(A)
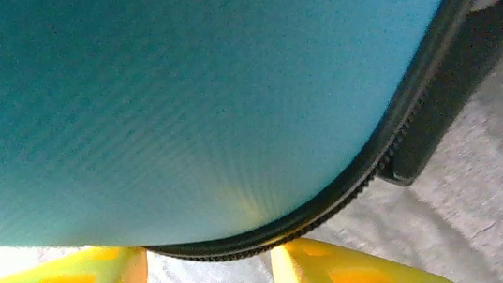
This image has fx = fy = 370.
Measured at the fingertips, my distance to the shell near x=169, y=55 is 2.6 in.
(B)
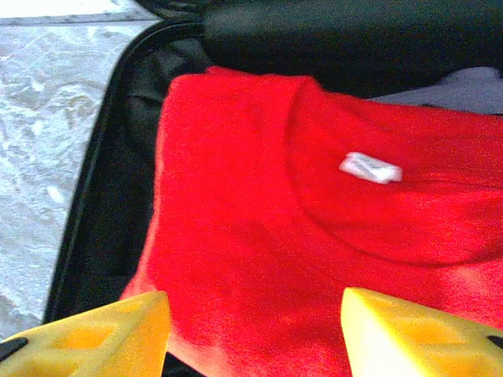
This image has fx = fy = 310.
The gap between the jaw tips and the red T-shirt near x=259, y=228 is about 3.5 in.
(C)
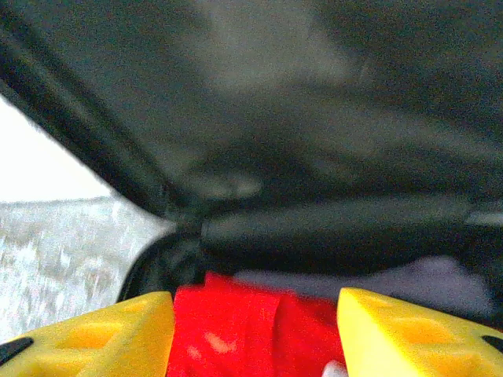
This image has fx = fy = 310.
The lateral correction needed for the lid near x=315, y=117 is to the right.
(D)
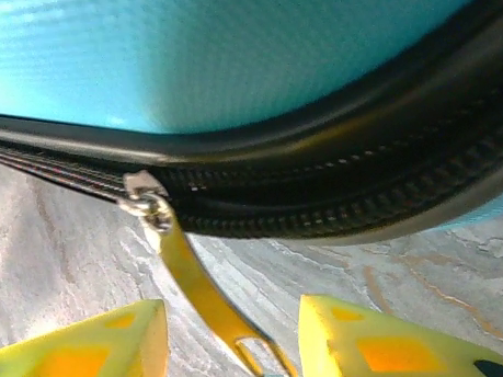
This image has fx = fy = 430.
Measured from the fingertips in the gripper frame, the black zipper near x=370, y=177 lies 0.8 in to the right, 1.7 in up and 0.6 in back.
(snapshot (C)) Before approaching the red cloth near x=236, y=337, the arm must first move 0.5 in to the left and 4.8 in down.
